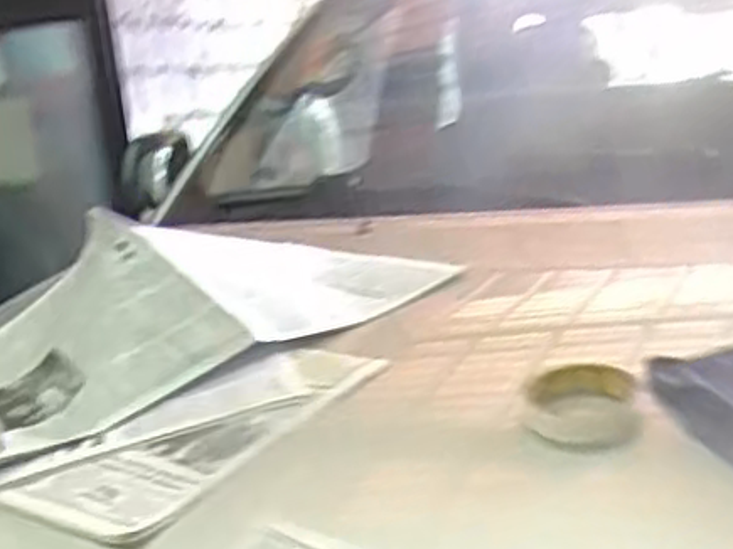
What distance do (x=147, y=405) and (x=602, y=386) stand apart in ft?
1.183

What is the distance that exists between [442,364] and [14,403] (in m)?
0.870

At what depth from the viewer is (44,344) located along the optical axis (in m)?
0.932

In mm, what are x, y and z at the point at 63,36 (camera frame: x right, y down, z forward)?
(-692, -544, 2356)

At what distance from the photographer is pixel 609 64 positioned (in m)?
2.754

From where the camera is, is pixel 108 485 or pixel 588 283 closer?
pixel 108 485

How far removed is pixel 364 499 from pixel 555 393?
612 millimetres

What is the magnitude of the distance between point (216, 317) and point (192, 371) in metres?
0.057

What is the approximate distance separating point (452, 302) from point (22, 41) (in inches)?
52.18

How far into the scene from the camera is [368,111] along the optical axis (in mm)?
2767

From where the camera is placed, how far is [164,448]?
0.754 m

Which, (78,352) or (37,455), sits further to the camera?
(78,352)

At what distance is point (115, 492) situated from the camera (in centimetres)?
70.5

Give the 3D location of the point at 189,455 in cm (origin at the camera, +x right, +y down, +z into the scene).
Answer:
(-12.8, 13.1, 72.8)

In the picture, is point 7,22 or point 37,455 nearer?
point 37,455

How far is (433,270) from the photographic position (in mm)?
1026

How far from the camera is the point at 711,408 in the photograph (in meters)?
0.674

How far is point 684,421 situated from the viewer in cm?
68.0

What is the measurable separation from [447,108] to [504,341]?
1.381 metres

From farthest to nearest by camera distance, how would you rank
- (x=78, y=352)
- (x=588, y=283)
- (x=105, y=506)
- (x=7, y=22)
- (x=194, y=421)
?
(x=7, y=22)
(x=588, y=283)
(x=78, y=352)
(x=194, y=421)
(x=105, y=506)

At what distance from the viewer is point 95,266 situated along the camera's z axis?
0.995 metres

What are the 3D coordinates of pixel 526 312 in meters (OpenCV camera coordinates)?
(0.259, 0.061, 1.611)

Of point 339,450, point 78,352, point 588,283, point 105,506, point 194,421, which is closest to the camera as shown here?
point 105,506
